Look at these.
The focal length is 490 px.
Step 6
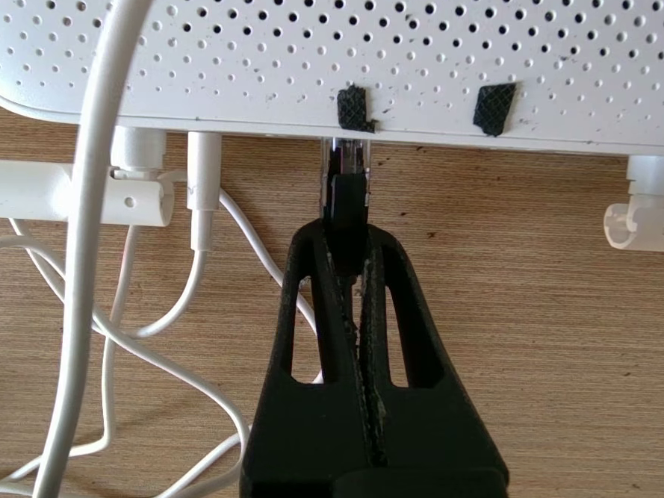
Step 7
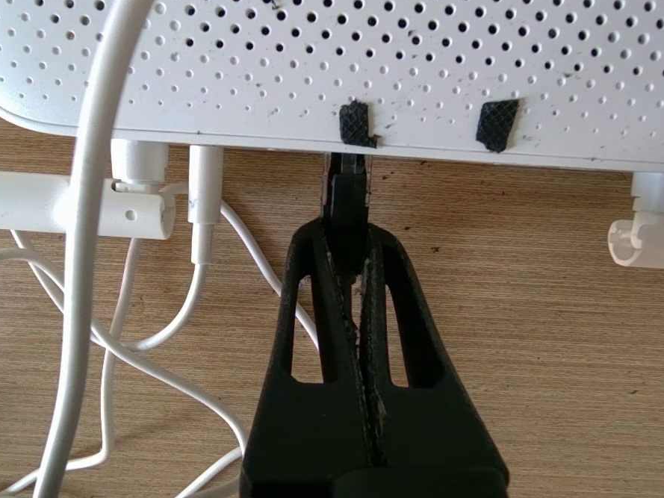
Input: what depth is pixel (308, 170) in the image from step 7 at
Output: Pixel (308, 170) in the image from step 7 is at a depth of 14.2 cm.
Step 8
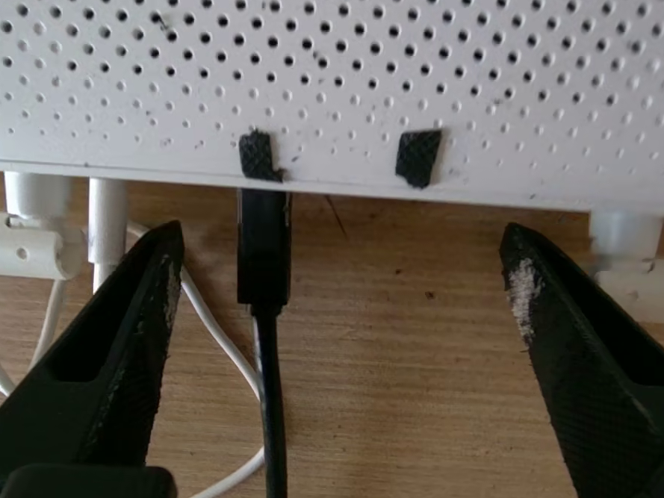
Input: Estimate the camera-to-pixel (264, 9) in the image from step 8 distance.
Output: In camera coordinates, pixel (264, 9) in the image from step 8 has a depth of 8.3 cm.
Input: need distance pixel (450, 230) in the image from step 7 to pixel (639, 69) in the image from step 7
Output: A string stretched from pixel (450, 230) in the image from step 7 to pixel (639, 69) in the image from step 7 would measure 6.0 cm.
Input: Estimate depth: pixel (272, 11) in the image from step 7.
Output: Pixel (272, 11) in the image from step 7 sits 10.0 cm from the camera.
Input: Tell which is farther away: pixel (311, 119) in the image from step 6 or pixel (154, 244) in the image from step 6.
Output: Given pixel (311, 119) in the image from step 6 and pixel (154, 244) in the image from step 6, the farther one from the lens is pixel (154, 244) in the image from step 6.
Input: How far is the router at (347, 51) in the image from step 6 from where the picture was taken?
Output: Seen from the camera, the router at (347, 51) in the image from step 6 lies at a depth of 10.3 cm.
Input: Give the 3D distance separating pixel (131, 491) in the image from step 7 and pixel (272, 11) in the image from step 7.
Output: Pixel (272, 11) in the image from step 7 lies at a distance from pixel (131, 491) in the image from step 7 of about 15.7 cm.
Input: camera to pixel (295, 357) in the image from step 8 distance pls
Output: Along the camera's viewing axis, pixel (295, 357) in the image from step 8 is 14.0 cm out.
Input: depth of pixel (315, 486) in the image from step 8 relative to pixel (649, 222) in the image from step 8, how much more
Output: How much farther pixel (315, 486) in the image from step 8 is than pixel (649, 222) in the image from step 8 from the camera: 3.9 cm.
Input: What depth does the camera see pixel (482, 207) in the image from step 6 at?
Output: From where the picture was taken, pixel (482, 207) in the image from step 6 is about 14.9 cm away.
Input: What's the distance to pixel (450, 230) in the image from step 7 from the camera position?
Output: The range from the camera to pixel (450, 230) in the image from step 7 is 14.8 cm.
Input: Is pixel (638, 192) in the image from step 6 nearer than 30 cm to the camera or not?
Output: yep
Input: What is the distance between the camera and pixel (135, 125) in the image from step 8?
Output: In camera coordinates, pixel (135, 125) in the image from step 8 has a depth of 8.8 cm.
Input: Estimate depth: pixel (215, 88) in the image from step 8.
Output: The estimated depth of pixel (215, 88) in the image from step 8 from the camera is 8.7 cm.
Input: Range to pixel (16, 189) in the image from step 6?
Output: Pixel (16, 189) in the image from step 6 is at a depth of 11.5 cm.
